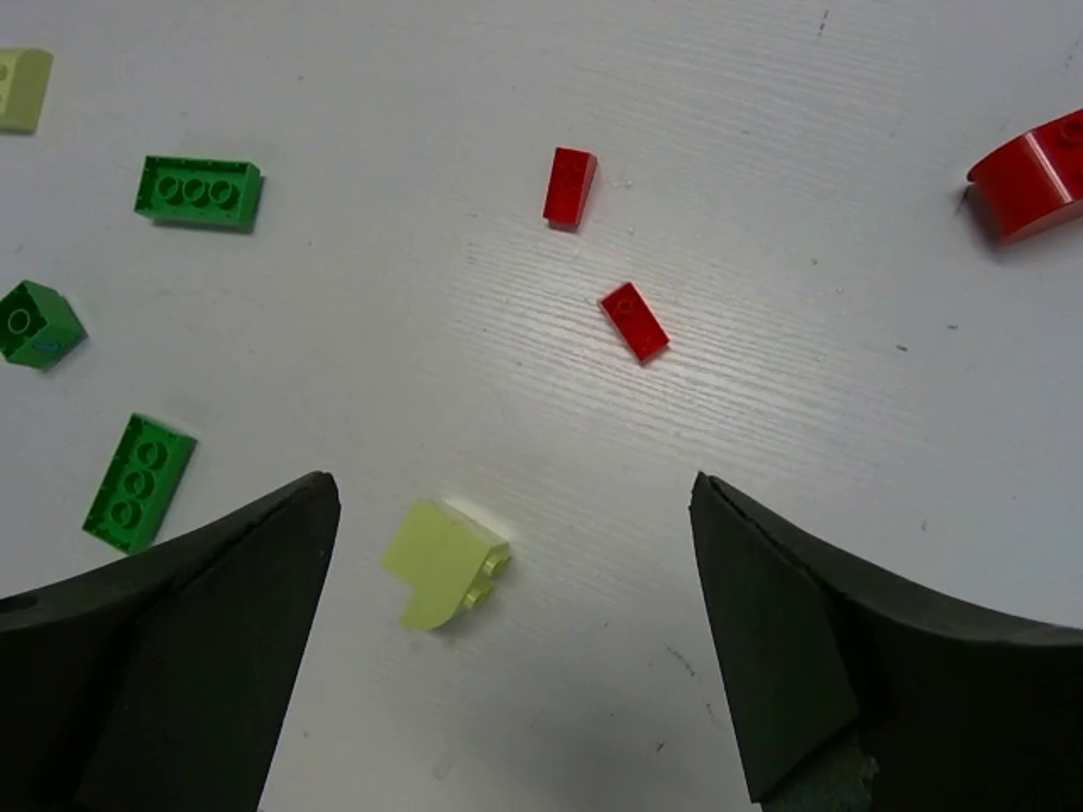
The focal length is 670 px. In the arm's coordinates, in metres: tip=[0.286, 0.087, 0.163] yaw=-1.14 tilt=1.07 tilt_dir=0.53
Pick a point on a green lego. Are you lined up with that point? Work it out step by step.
Green lego: pixel (181, 190)
Spot straight below the gripper: (591, 509)
Error right in the picture ≈ -0.211 m
Error up in the picture ≈ 0.164 m
Picture right, in the arm's axes = (cos(yaw), sin(yaw)) = (cos(-1.14), sin(-1.14)) = (0.418, -0.909)
Picture up, in the arm's axes = (-sin(yaw), cos(yaw)) = (0.909, 0.418)
Move = error right * picture right + error up * picture up = -0.211 * (0.418, -0.909) + 0.164 * (0.909, 0.418) = (0.061, 0.260) m
Target = tip + move = (0.286, 0.087) + (0.061, 0.260) = (0.347, 0.347) m
Distance to move = sqrt(0.061^2 + 0.260^2) = 0.267 m
Lined up (within 0.02 m)? 0.267 >= 0.02, so no
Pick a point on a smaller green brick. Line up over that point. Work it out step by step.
Smaller green brick: pixel (153, 455)
Spot straight below the gripper: (591, 509)
Error right in the picture ≈ -0.221 m
Error up in the picture ≈ 0.026 m
Picture right, in the arm's axes = (cos(yaw), sin(yaw)) = (cos(-1.14), sin(-1.14)) = (0.418, -0.909)
Picture up, in the arm's axes = (-sin(yaw), cos(yaw)) = (0.909, 0.418)
Move = error right * picture right + error up * picture up = -0.221 * (0.418, -0.909) + 0.026 * (0.909, 0.418) = (-0.069, 0.212) m
Target = tip + move = (0.286, 0.087) + (-0.069, 0.212) = (0.217, 0.299) m
Distance to move = sqrt((-0.069)^2 + 0.212^2) = 0.223 m
Lined up already (within 0.02 m)? 0.223 >= 0.02, so no
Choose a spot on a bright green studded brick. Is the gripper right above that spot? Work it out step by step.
Bright green studded brick: pixel (27, 102)
Spot straight below the gripper: (591, 509)
Error right in the picture ≈ -0.319 m
Error up in the picture ≈ 0.229 m
Picture right, in the arm's axes = (cos(yaw), sin(yaw)) = (cos(-1.14), sin(-1.14)) = (0.418, -0.909)
Picture up, in the arm's axes = (-sin(yaw), cos(yaw)) = (0.909, 0.418)
Move = error right * picture right + error up * picture up = -0.319 * (0.418, -0.909) + 0.229 * (0.909, 0.418) = (0.075, 0.386) m
Target = tip + move = (0.286, 0.087) + (0.075, 0.386) = (0.361, 0.473) m
Distance to move = sqrt(0.075^2 + 0.386^2) = 0.393 m
Lined up (within 0.02 m)? 0.393 >= 0.02, so no
